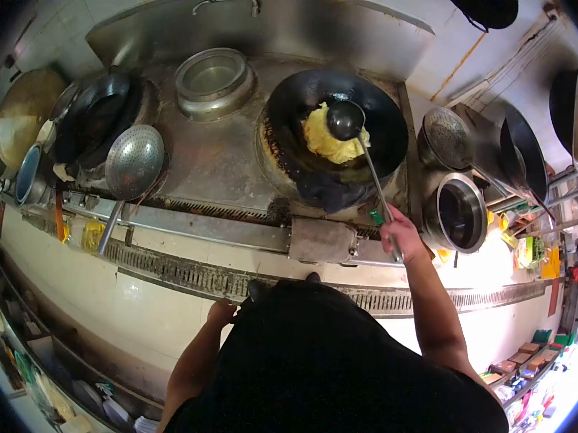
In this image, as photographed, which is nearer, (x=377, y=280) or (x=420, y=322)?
(x=420, y=322)

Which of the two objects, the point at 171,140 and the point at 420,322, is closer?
the point at 420,322

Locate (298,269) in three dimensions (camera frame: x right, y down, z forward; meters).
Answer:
(0.059, 0.341, 1.400)

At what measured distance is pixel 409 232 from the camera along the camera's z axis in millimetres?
448

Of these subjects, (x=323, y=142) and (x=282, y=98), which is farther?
(x=323, y=142)

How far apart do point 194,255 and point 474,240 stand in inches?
59.55

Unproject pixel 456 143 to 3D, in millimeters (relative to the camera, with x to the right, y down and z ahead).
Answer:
(708, -308, 705)

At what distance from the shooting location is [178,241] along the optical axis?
52.75 inches

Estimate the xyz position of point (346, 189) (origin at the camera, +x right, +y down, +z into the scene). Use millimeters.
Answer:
(137, -64, 513)

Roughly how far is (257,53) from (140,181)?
789 mm

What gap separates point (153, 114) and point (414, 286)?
3.702 feet

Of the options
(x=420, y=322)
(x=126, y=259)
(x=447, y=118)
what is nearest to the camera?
(x=420, y=322)

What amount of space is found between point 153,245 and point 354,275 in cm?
139.6

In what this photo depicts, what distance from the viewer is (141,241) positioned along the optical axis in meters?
1.333

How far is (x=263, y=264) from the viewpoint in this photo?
1390 mm

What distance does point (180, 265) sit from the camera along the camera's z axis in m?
1.331

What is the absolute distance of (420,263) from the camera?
0.417 meters

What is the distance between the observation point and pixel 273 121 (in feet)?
2.143

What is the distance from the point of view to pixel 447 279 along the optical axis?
132.0 centimetres

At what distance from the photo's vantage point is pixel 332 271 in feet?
4.617

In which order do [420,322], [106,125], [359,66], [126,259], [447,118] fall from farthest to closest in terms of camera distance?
[126,259] → [359,66] → [447,118] → [106,125] → [420,322]

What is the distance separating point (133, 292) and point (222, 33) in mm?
1771

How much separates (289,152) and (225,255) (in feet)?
3.068
